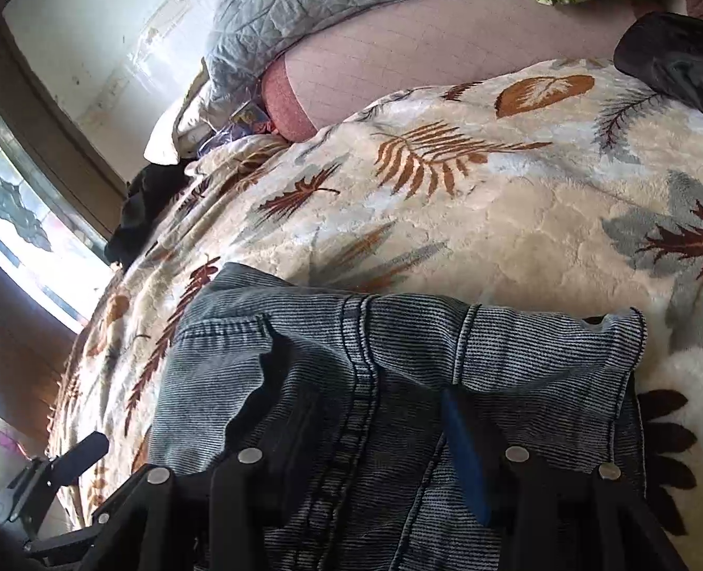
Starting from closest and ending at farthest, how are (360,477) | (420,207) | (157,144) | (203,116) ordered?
(360,477), (420,207), (203,116), (157,144)

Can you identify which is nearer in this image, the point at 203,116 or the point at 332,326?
the point at 332,326

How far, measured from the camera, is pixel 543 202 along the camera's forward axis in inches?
6.30

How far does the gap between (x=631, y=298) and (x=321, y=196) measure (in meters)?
0.282

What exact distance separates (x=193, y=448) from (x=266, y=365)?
0.059 m

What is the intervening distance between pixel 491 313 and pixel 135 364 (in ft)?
1.250

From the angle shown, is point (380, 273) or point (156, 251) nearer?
point (380, 273)

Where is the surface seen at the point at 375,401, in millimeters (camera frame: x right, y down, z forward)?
(9, 44, 117)

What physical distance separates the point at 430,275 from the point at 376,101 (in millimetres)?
416

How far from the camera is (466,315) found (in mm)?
108

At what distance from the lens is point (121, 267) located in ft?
2.285

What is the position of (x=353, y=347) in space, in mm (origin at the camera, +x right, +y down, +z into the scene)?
(1, 23, 117)

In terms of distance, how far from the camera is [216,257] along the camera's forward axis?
365 mm

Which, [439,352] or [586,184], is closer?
[439,352]

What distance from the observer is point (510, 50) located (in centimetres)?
35.3

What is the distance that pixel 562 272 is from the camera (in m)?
0.137

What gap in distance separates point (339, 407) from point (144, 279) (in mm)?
502

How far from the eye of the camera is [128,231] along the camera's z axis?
25.34 inches

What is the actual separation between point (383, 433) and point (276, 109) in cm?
62.2

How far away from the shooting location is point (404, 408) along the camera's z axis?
11.6 cm

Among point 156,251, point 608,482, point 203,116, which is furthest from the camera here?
point 203,116

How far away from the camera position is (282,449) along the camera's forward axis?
0.252ft

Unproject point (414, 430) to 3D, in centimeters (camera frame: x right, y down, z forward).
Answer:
(2.3, 5.5, 11.2)
